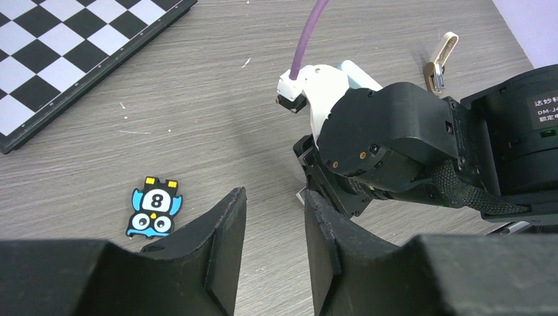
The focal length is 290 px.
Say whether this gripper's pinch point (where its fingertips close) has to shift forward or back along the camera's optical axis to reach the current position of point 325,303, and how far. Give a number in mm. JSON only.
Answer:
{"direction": "back", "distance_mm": 69}

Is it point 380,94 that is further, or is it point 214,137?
point 214,137

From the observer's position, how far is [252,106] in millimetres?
415

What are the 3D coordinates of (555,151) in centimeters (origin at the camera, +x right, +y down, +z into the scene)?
(14.1, -0.4, 14.3)

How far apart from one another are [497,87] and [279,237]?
276 millimetres

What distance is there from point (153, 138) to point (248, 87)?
0.501ft

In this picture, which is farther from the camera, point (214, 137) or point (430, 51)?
point (430, 51)

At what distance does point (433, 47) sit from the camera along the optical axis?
1.882 ft

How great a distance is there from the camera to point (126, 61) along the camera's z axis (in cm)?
38.2

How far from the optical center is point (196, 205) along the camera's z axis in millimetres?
350

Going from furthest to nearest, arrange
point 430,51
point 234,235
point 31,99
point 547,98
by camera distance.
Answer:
point 430,51
point 31,99
point 547,98
point 234,235

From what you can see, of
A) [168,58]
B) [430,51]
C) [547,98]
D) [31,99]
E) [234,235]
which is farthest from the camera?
[430,51]

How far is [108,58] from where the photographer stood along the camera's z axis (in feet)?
1.165

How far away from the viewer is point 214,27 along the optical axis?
441 millimetres

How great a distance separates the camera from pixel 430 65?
0.525m

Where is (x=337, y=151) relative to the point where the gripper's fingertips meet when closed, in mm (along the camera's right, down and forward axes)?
(40, -23, 33)

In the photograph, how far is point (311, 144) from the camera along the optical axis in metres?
0.281

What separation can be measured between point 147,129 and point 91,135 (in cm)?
6.4

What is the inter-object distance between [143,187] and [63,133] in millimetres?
113

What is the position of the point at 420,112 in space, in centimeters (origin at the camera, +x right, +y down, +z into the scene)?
(7.6, -2.5, 15.2)

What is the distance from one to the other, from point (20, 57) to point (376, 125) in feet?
1.324

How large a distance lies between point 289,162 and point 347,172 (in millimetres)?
234

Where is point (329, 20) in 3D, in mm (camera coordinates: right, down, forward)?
(92, -255, 515)

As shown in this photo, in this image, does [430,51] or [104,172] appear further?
[430,51]

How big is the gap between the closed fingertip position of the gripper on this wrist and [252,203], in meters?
0.227

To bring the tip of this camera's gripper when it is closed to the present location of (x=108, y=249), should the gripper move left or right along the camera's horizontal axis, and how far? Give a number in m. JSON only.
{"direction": "left", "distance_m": 0.019}

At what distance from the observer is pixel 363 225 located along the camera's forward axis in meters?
0.404
